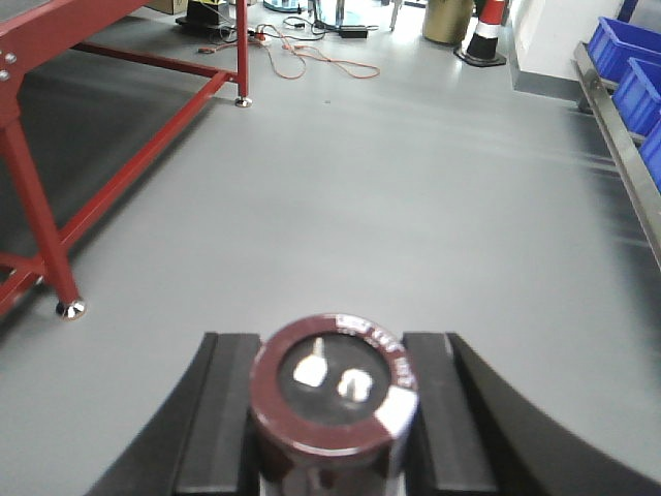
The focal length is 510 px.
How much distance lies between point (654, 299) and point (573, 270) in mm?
265

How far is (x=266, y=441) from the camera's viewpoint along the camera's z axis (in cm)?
9.8

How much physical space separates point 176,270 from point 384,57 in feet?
6.444

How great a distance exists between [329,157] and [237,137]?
0.410m

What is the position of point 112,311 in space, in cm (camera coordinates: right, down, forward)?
(-61.6, 22.9, 145.2)

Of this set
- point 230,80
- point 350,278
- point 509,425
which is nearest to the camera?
point 509,425

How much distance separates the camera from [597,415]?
1.376m

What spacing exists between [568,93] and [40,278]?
8.662 ft

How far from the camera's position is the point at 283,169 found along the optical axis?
2.048 meters

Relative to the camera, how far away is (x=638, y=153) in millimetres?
1725

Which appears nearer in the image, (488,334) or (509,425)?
(509,425)

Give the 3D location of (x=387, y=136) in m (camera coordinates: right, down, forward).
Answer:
(0.265, -0.429, 2.322)

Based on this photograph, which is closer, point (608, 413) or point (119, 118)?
point (608, 413)

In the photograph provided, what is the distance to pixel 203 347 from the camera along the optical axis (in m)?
0.130

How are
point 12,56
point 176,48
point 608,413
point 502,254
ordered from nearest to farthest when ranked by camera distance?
point 12,56 → point 608,413 → point 502,254 → point 176,48

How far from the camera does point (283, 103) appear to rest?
2.448 meters

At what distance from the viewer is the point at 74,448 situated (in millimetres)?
1158

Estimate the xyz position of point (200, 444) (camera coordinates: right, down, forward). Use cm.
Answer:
(-2.4, 3.9, 9.4)

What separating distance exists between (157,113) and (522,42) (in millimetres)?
2010

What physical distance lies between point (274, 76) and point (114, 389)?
1837 mm

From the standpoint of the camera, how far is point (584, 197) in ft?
6.985

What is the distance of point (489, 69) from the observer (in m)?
2.996

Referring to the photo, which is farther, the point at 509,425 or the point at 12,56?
the point at 12,56
